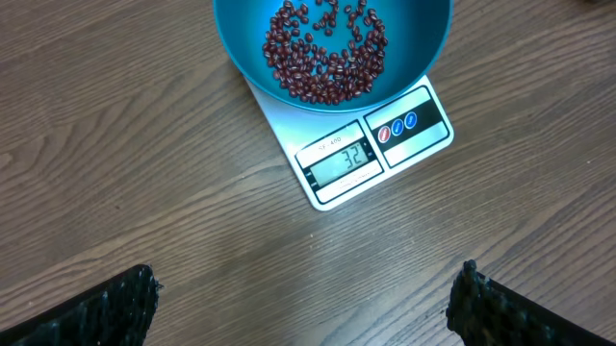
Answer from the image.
**I'm trying to aim at the blue bowl at (416, 18) — tell me the sideways and up/down shift. (in inches)**
right by 3.5 inches; up by 2.9 inches

**Could you estimate how far the display at (349, 158) is from the fingertips of the gripper (inches)?**
approximately 8.1 inches

**Along the line the hand is pointing, how far ahead of the fingertips does the blue bowl at (416, 18) lie (inches)?**
approximately 8.6 inches

